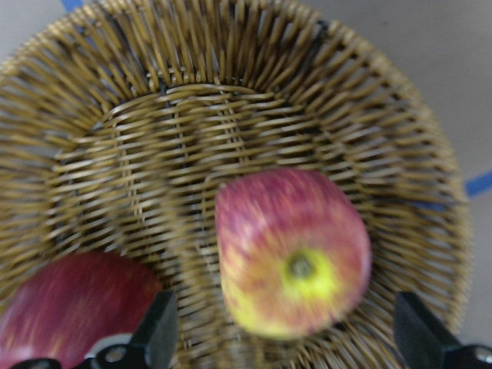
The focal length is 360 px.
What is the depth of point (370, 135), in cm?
17.5
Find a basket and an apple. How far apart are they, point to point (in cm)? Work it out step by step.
Basket: pixel (139, 104), depth ≈ 18.3 cm
Apple: pixel (293, 238), depth ≈ 13.5 cm
Difference across the image ≈ 9.5 cm
Depth difference = 18.3 - 13.5 = 4.8 cm
Distance = √(difference across the image² + depth difference²) = √(9.5² + 4.8²) = 10.6 cm
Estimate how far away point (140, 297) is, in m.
0.172
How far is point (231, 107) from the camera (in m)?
0.184
